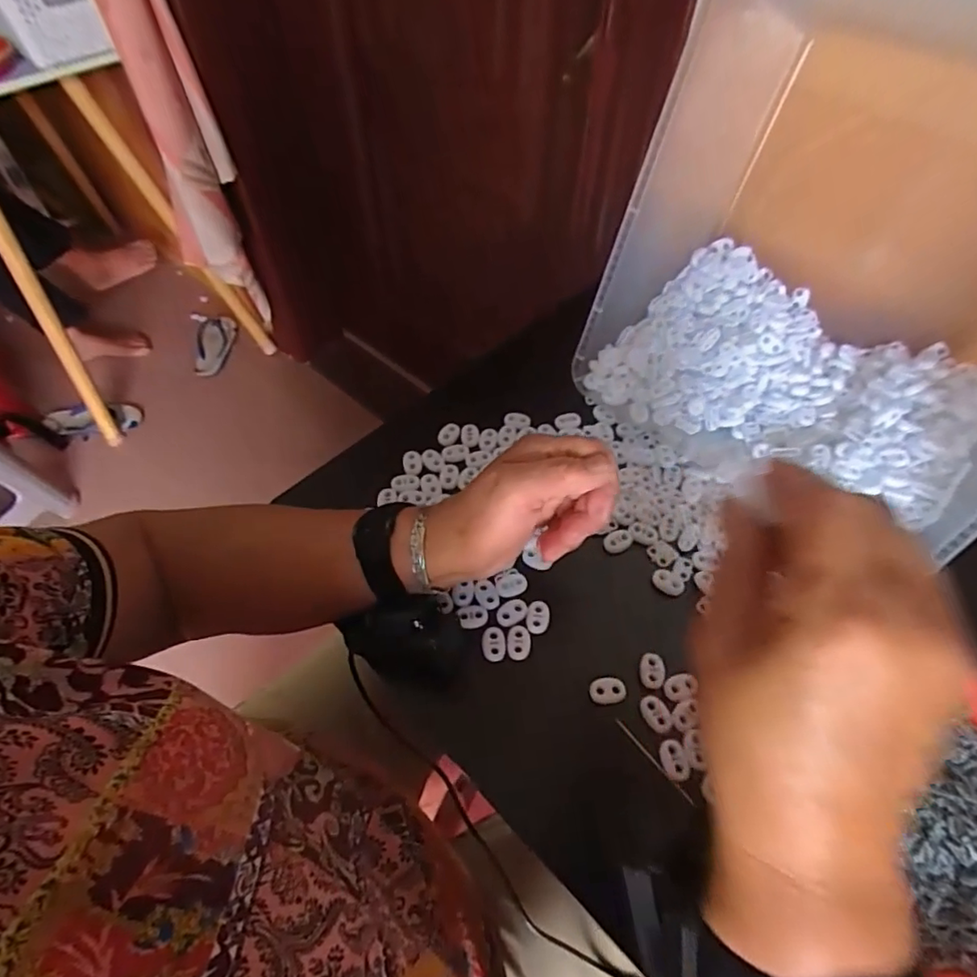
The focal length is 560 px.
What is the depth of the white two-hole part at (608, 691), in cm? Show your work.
Edge pixels: (589, 691), (627, 691)
True size ≈ 2.4 cm
Apparent size = 627 - 589 = 38 px
Depth = focal length * true size / apparent size = 560 * 2.4 / 38 = 35.4 cm
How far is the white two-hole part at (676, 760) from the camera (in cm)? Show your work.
Edge pixels: (667, 739), (681, 782)
True size ≈ 2.7 cm
Apparent size = sqrt((681 - 667)^2 + (782 - 739)^2) = 45 px
Depth = focal length * true size / apparent size = 560 * 2.7 / 45 = 33.6 cm
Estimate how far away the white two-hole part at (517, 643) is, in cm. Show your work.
Edge pixels: (518, 625), (518, 661)
True size ≈ 2.4 cm
Apparent size = 661 - 625 = 36 px
Depth = focal length * true size / apparent size = 560 * 2.4 / 36 = 37.3 cm
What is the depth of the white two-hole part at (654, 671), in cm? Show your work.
Edge pixels: (652, 653), (652, 689)
True size ≈ 2.4 cm
Apparent size = 689 - 653 = 36 px
Depth = focal length * true size / apparent size = 560 * 2.4 / 36 = 37.3 cm
